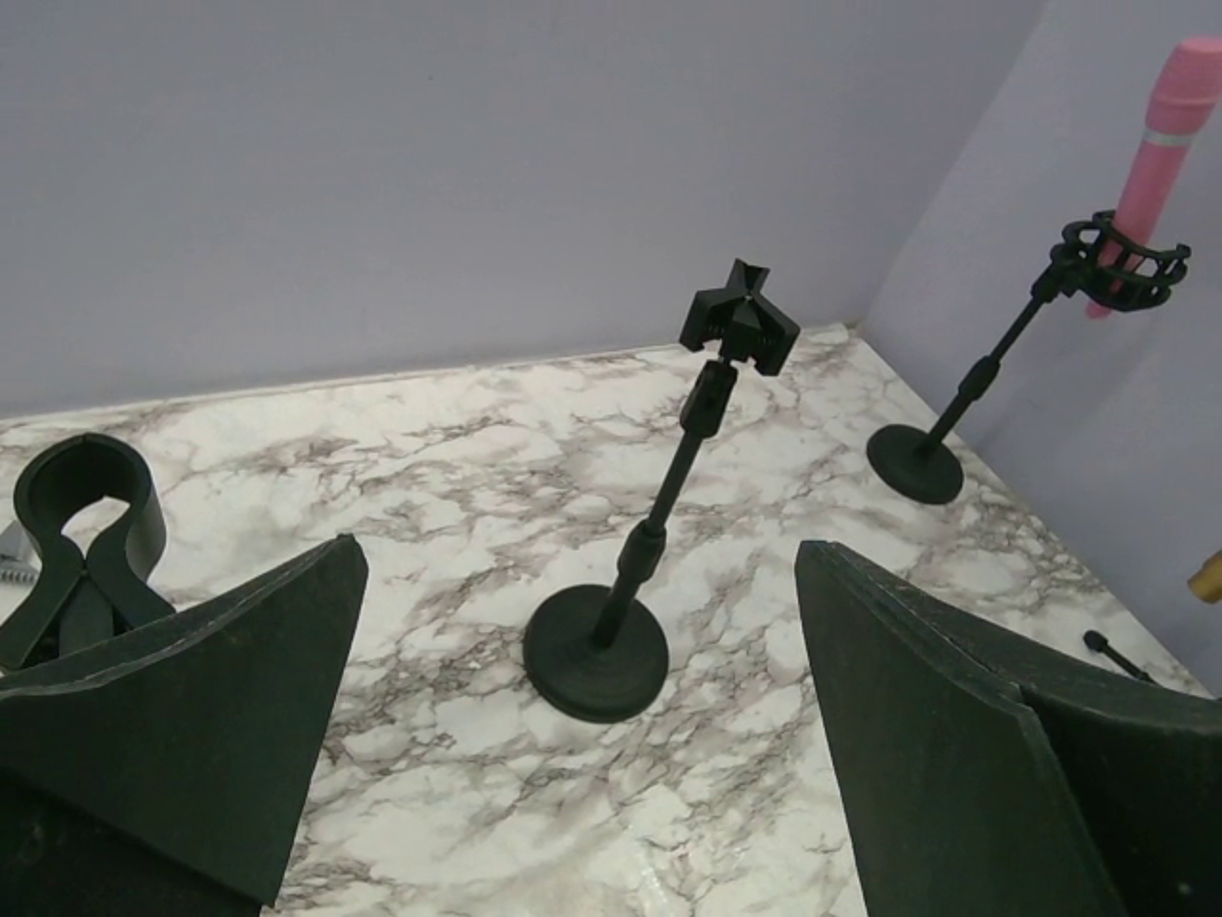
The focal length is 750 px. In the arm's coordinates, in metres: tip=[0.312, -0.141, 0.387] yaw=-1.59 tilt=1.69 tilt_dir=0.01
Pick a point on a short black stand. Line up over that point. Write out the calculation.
Short black stand: at (596, 654)
Going straight down, the gripper lands: below the picture
Error right in the picture ≈ 0.082 m
Error up in the picture ≈ 0.207 m
Picture right, in the arm's axes = (cos(yaw), sin(yaw)) = (cos(-1.59), sin(-1.59)) = (-0.019, -1.000)
Picture up, in the arm's axes = (-sin(yaw), cos(yaw)) = (1.000, -0.019)
Move = error right * picture right + error up * picture up = 0.082 * (-0.019, -1.000) + 0.207 * (1.000, -0.019) = (0.205, -0.086) m
Goal = tip + move = (0.312, -0.141) + (0.205, -0.086) = (0.517, -0.227) m
Length of the move = sqrt(0.205^2 + (-0.086)^2) = 0.222 m
Already lined up (within 0.02 m)? 0.222 >= 0.02, so no
